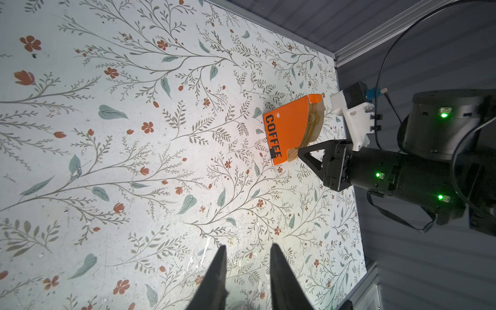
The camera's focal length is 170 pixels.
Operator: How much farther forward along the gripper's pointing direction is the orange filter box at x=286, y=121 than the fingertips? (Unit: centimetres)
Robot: Still 27.8 cm.
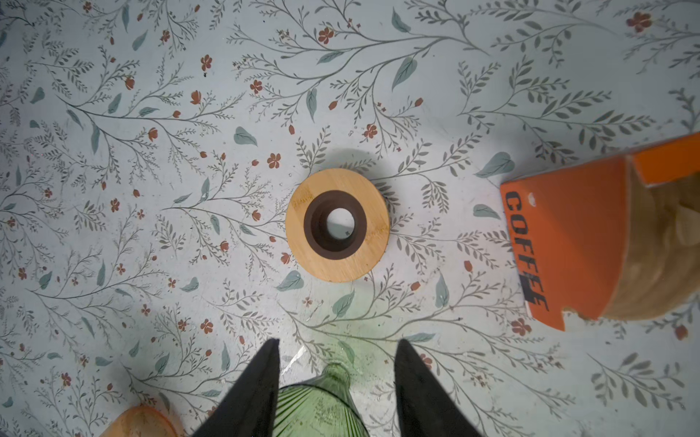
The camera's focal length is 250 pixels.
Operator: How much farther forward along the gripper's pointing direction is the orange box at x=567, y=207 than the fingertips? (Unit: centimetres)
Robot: Still 6.5 cm.
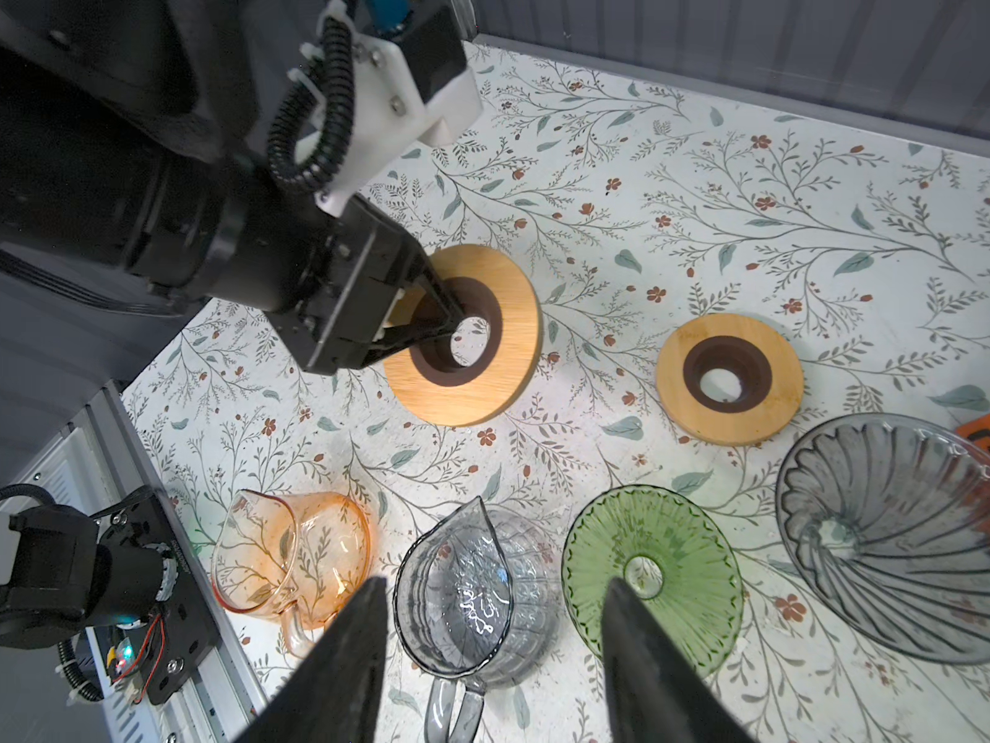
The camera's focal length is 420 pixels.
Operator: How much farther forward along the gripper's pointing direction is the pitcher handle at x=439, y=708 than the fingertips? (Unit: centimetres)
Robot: Still 9.4 cm.
